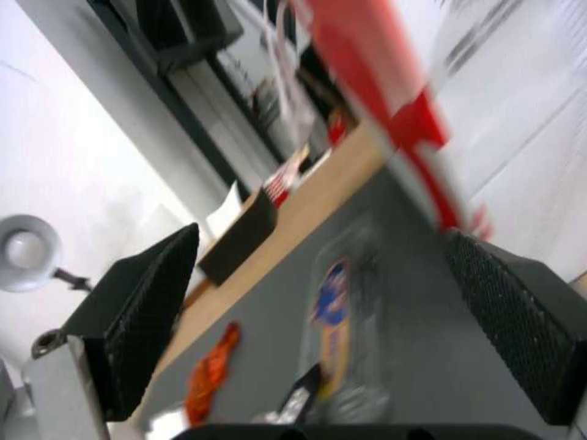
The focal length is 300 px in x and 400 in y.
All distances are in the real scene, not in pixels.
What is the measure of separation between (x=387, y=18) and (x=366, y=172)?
1.395 feet

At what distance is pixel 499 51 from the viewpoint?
0.559ft

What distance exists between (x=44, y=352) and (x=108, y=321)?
0.50 inches

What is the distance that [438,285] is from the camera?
11.81 inches

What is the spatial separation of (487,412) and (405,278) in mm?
141

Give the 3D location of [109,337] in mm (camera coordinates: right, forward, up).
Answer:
(-45, 70, -21)

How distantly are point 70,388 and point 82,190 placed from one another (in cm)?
99.8

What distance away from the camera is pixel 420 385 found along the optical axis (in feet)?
0.833

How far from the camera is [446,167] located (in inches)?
7.73

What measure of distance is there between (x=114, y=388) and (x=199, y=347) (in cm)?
64.8

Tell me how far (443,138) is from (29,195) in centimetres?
113.7

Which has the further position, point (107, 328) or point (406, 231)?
point (406, 231)

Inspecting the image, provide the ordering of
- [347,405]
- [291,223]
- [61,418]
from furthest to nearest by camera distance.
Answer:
1. [291,223]
2. [347,405]
3. [61,418]

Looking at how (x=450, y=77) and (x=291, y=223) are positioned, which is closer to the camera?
(x=450, y=77)

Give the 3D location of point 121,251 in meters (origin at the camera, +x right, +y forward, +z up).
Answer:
(-0.558, 0.937, -0.075)

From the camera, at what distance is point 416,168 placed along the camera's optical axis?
0.869ft

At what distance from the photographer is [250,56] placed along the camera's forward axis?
2.429 metres

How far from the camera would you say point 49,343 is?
0.221 feet

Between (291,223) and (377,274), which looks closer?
(377,274)

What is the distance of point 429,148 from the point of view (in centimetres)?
20.3

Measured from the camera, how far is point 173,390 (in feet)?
2.057

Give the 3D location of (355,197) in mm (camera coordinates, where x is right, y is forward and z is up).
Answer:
(111, 545, 33)

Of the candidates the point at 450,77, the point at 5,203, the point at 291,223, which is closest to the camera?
the point at 450,77
